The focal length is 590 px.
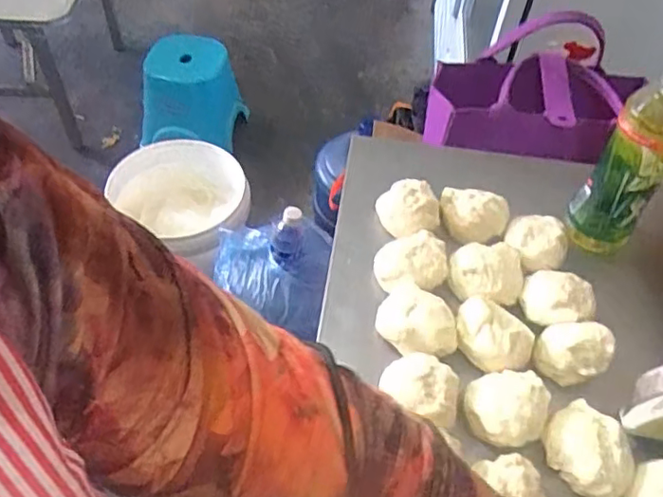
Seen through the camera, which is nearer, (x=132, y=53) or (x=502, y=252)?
(x=502, y=252)

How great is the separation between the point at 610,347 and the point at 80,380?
1.597ft

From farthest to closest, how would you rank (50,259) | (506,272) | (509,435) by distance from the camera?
1. (506,272)
2. (509,435)
3. (50,259)

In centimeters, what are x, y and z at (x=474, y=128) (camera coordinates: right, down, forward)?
(19.9, -16.8, 84.4)

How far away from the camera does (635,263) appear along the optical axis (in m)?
0.721

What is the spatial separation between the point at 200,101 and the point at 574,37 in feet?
3.204

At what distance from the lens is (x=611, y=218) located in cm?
65.3

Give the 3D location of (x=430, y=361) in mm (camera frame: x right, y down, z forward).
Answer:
(90, 104, 551)

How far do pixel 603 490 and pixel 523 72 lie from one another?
0.613m

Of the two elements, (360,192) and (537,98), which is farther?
(537,98)

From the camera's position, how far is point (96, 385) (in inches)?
8.15

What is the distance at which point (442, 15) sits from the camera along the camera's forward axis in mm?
2455

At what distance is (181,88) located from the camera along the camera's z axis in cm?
164.5

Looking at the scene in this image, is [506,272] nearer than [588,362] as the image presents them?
No

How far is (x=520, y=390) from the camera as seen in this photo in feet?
1.743

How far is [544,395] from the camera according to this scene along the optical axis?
20.91 inches

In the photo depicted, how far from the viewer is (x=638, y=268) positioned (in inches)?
28.35

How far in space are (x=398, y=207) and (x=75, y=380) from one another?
499 mm

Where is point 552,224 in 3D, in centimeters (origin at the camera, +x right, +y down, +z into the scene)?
(23.2, -2.5, 64.1)

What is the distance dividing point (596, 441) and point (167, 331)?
0.405 metres

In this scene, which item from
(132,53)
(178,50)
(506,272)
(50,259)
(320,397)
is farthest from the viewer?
(132,53)

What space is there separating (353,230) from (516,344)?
0.718 ft

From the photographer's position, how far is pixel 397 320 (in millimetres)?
567
